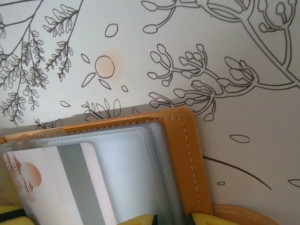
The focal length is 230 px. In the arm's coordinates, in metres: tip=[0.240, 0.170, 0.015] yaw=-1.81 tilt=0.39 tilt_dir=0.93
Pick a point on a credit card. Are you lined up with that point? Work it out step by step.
Credit card: pixel (60, 178)
Spot straight below the gripper: (174, 223)
Gap right in the image ≈ -0.055 m
Gap up in the image ≈ 0.014 m
Image right, in the arm's axes = (cos(yaw), sin(yaw)) = (cos(-1.81), sin(-1.81)) = (-0.237, -0.972)
Image up, in the arm's axes = (-sin(yaw), cos(yaw)) = (0.972, -0.237)
Move = gap right × image right + gap up × image up = -0.055 × (-0.237, -0.972) + 0.014 × (0.972, -0.237) = (0.027, 0.050) m
Goal = tip + move = (0.240, 0.170) + (0.027, 0.050) = (0.267, 0.220) m
Length of the move = √(0.027² + 0.050²) = 0.057 m
Lined up (within 0.02 m)? 0.057 ≥ 0.02, so no
